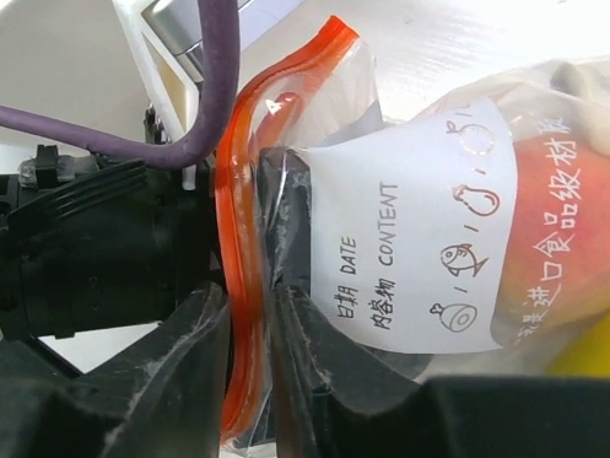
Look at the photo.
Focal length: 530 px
Tell me how far it is between the point at <287, 297> and the point at <503, 11>. [cm] -> Estimated: 21.6 centimeters.
closest to cam between the point at <287, 297> and the point at <503, 11>? -> I'd say the point at <287, 297>.
What's the camera depth reading for the point at <246, 355>? [cm] -> I'd say 14.3 centimeters.
For this image, determine the depth of the point at <293, 31>. [cm] -> The depth is 30.9 centimeters.
How far does the point at <401, 154> lie from the point of view of this shot? [cm] -> That's 13.7 centimeters.
Order the point at <508, 22> and the point at <157, 285> by distance to the camera: which is closest? -> The point at <157, 285> is in front.
